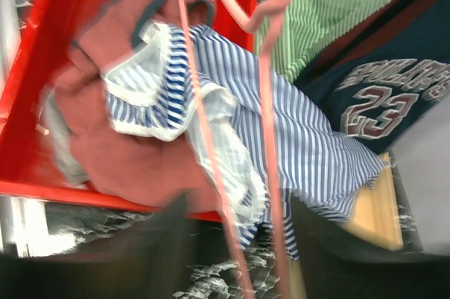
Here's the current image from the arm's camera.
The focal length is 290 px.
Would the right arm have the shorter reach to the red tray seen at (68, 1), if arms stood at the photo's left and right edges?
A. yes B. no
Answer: B. no
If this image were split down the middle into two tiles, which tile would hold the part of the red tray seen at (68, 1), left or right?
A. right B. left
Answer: B. left
